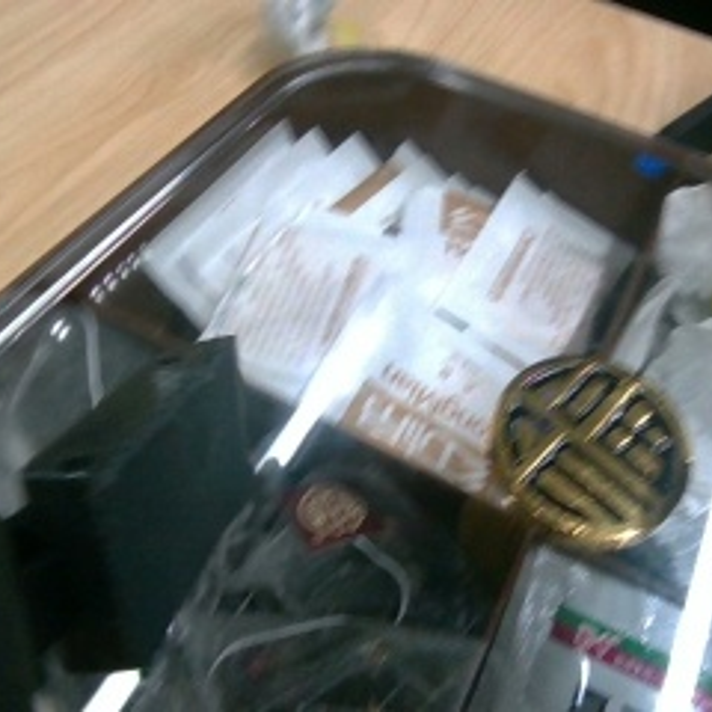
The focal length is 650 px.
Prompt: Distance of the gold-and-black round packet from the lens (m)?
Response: 0.102

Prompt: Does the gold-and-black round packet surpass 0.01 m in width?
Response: yep

